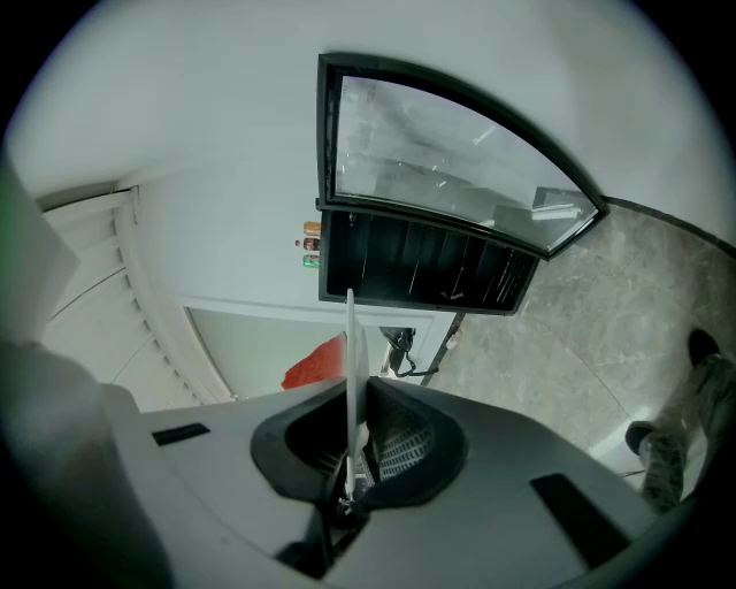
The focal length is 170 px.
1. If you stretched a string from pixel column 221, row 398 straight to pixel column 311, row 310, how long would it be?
approx. 7.5 feet
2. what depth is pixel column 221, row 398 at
approx. 5.9 feet
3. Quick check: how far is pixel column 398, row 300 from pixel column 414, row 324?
approx. 2.0 feet
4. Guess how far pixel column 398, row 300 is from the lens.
approx. 2.4 feet
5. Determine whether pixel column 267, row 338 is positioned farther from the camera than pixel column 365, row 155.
yes
